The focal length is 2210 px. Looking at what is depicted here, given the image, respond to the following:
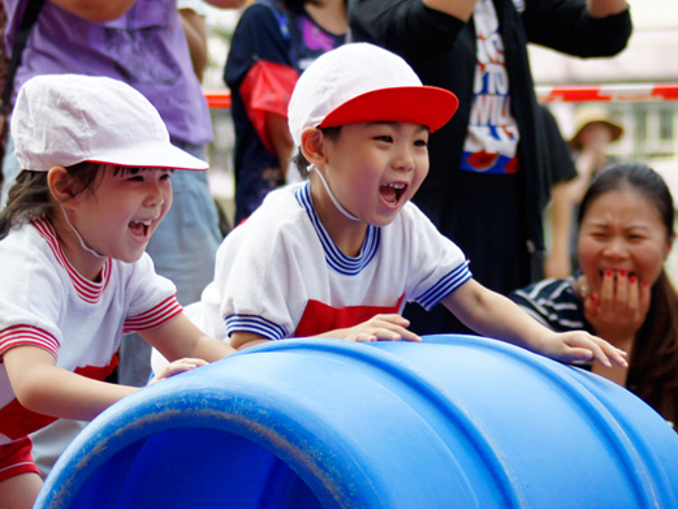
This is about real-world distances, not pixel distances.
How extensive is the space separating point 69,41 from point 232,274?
2.98ft

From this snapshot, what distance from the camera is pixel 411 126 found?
13.6 ft

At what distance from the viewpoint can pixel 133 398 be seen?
9.11 ft

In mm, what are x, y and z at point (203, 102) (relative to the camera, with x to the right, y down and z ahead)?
(-318, -358, 5178)

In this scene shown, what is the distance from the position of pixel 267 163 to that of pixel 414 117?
1886 millimetres

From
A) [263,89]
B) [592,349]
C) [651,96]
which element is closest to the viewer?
[592,349]

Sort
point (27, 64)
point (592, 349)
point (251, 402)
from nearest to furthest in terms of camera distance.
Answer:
point (251, 402) < point (592, 349) < point (27, 64)

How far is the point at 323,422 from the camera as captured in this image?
249 cm

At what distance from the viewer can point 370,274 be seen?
14.1 ft

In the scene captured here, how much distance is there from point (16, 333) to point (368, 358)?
605 millimetres

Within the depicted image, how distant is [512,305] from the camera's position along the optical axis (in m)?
4.31

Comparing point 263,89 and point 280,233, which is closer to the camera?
point 280,233

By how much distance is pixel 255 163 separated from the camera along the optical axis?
599 cm

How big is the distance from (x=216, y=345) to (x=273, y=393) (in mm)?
1380

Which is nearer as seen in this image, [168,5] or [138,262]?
[138,262]

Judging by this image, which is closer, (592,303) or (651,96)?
(592,303)

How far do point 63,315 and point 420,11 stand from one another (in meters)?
1.37

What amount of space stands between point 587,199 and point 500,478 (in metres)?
2.78

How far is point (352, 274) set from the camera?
423 centimetres

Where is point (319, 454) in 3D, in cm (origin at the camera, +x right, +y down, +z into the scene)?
(-2, 22, 246)

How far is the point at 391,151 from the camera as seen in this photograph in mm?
4097

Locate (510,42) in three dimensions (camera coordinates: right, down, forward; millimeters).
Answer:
(393, -486, 5066)

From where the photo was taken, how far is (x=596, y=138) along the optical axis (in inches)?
404
